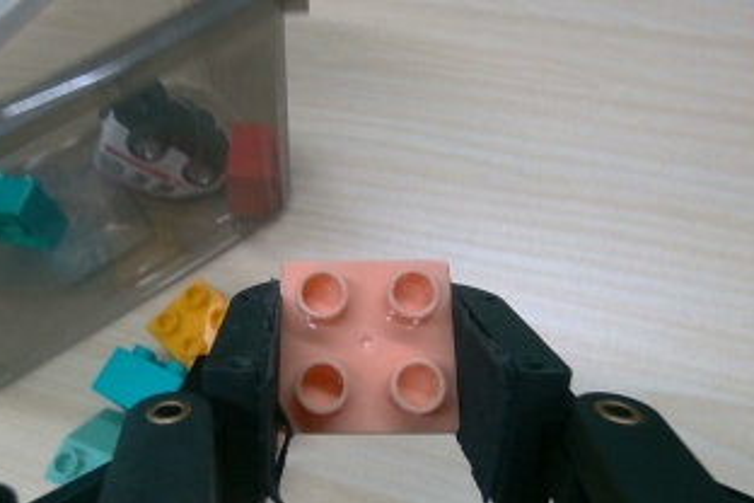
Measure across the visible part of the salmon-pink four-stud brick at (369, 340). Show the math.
True span ≈ 3.0 cm
Endpoints: (369, 262), (369, 431)
Apparent span = 431 - 262 = 169 px
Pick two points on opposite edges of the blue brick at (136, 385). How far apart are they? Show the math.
True span ≈ 2.2 cm
Endpoints: (126, 407), (152, 355)
Apparent span = sqrt((152 - 126)^2 + (407 - 355)^2) = 58 px
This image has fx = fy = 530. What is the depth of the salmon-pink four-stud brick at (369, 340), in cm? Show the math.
Depth = focal length * true span / apparent span = 530 * 3.0 / 169 = 9.4 cm
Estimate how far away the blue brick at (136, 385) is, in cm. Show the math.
Depth = focal length * true span / apparent span = 530 * 2.2 / 58 = 20.1 cm
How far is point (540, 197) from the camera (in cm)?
25.8
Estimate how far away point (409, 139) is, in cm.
28.0
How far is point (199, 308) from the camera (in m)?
0.223
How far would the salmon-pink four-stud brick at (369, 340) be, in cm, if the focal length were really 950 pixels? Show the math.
Depth = focal length * true span / apparent span = 950 * 3.0 / 169 = 16.9 cm
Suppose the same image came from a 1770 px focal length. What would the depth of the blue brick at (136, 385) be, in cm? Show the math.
Depth = focal length * true span / apparent span = 1770 * 2.2 / 58 = 67.1 cm
